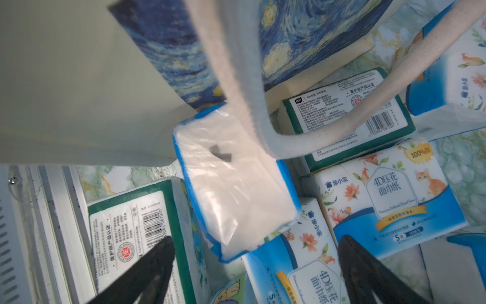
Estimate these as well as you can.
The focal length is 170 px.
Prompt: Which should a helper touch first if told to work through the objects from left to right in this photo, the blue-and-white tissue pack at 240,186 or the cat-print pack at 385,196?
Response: the blue-and-white tissue pack

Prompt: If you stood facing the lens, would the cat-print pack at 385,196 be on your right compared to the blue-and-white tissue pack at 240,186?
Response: no

